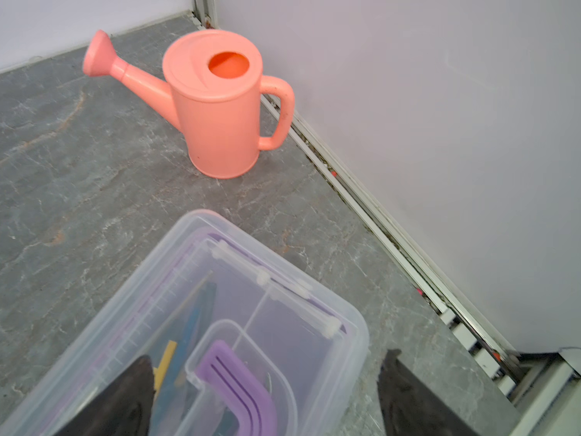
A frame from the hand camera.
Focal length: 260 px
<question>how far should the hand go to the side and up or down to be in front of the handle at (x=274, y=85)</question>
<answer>right by 0.9 centimeters, then up by 8.9 centimeters</answer>
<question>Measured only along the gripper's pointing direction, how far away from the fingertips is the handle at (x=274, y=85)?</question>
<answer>about 23.0 centimeters</answer>
